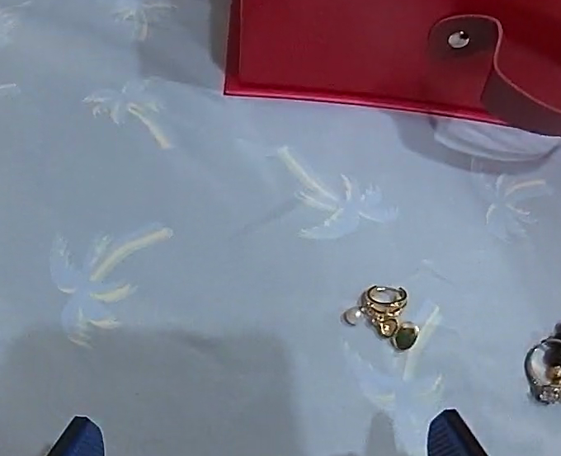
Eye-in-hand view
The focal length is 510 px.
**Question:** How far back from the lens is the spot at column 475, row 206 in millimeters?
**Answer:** 208 millimeters

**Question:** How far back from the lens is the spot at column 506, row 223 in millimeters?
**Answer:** 205 millimeters

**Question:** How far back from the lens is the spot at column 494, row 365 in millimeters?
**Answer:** 161 millimeters

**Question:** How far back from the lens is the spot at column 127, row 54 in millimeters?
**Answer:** 245 millimeters

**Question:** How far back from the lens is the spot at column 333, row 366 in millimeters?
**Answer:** 155 millimeters

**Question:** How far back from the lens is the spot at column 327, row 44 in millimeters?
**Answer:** 212 millimeters

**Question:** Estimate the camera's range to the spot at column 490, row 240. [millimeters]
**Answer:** 197 millimeters

